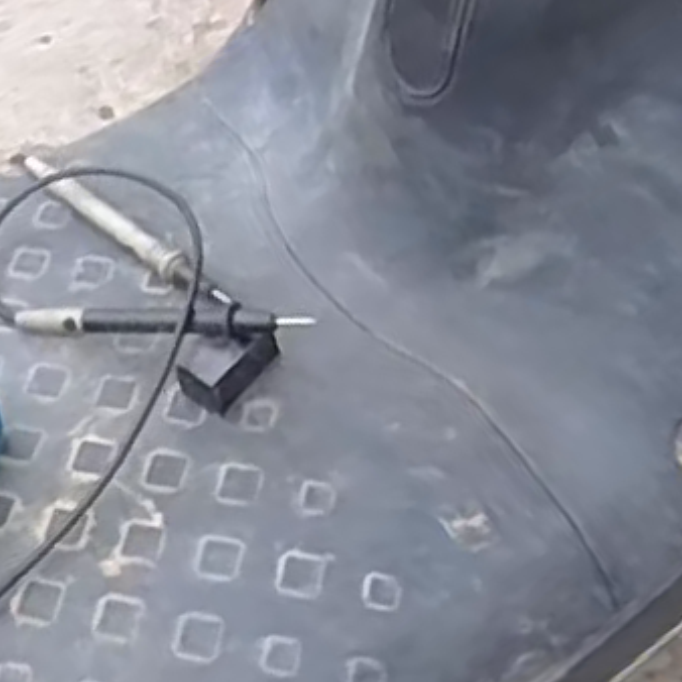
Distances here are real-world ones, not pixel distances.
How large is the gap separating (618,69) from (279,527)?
19.0 centimetres

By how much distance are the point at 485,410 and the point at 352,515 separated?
6.2 centimetres

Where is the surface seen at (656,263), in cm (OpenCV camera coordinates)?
(10.6, -2.6, 41.7)

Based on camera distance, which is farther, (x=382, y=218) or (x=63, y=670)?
(x=382, y=218)

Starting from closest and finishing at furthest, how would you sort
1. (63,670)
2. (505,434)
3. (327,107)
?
(63,670) → (505,434) → (327,107)

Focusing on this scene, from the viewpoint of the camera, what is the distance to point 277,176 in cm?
52.1

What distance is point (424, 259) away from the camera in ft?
1.528

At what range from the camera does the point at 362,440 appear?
17.71 inches

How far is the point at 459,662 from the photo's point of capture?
417 mm

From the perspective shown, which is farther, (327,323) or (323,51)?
(323,51)

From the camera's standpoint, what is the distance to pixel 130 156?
547 millimetres

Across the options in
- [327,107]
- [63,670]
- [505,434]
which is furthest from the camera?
[327,107]

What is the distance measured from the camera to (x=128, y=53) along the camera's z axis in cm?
108.0

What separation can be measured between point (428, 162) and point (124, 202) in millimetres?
142

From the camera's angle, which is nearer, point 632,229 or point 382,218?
point 632,229

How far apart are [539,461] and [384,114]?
13.8 cm

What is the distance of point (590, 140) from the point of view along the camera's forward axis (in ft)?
1.365

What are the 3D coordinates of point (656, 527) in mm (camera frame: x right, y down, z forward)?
(108, 63, 433)

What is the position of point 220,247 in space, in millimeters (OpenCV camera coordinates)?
(-50, -39, 510)

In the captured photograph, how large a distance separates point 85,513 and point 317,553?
83mm

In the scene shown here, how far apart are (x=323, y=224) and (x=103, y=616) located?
0.563ft

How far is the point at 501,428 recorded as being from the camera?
0.450 m

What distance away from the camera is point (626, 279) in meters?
0.427
